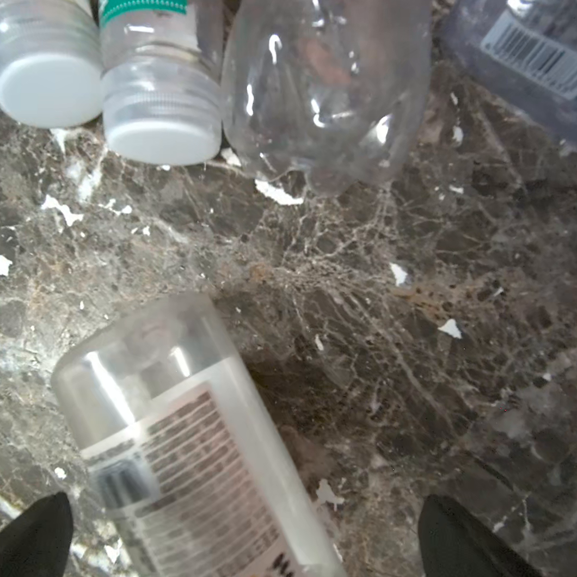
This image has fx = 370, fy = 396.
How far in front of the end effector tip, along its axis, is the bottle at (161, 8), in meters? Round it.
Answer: 0.07 m
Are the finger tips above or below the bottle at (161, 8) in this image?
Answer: below
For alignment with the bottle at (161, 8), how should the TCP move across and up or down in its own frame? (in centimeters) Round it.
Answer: 2 cm left / 11 cm up
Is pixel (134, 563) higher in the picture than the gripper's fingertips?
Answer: no
